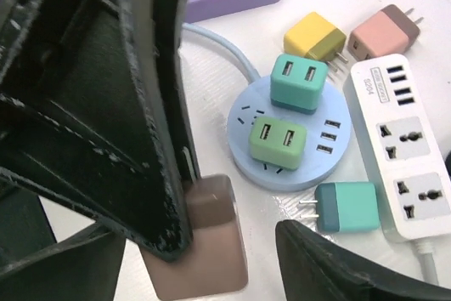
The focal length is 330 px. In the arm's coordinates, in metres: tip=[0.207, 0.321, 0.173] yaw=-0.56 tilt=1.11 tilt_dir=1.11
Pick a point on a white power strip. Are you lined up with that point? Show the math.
White power strip: at (419, 208)
Spot straight below the gripper: (199, 224)
Gap right in the picture ≈ 0.145 m
Gap up in the picture ≈ 0.023 m
Picture right, in the arm's axes = (cos(yaw), sin(yaw)) = (cos(-0.56), sin(-0.56)) = (0.847, -0.531)
Picture up, in the arm's axes = (-sin(yaw), cos(yaw)) = (0.531, 0.847)
Move = gap right × picture right + gap up × picture up = 0.145 × (0.847, -0.531) + 0.023 × (0.531, 0.847) = (0.135, -0.058) m
Target = tip + move = (0.207, 0.321) + (0.135, -0.058) = (0.342, 0.263) m
Distance to move = √(0.135² + (-0.058)²) = 0.147 m
Lined up (within 0.02 m)? 0.147 ≥ 0.02, so no
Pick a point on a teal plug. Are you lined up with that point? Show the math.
Teal plug: at (298, 78)
Spot straight below the gripper: (199, 224)
Gap right in the picture ≈ 0.056 m
Gap up in the picture ≈ 0.119 m
Picture right, in the arm's axes = (cos(yaw), sin(yaw)) = (cos(-0.56), sin(-0.56)) = (0.847, -0.531)
Picture up, in the arm's axes = (-sin(yaw), cos(yaw)) = (0.531, 0.847)
Move = gap right × picture right + gap up × picture up = 0.056 × (0.847, -0.531) + 0.119 × (0.531, 0.847) = (0.111, 0.071) m
Target = tip + move = (0.207, 0.321) + (0.111, 0.071) = (0.318, 0.392) m
Distance to move = √(0.111² + 0.071²) = 0.132 m
Lined up (within 0.02 m)? 0.132 ≥ 0.02, so no
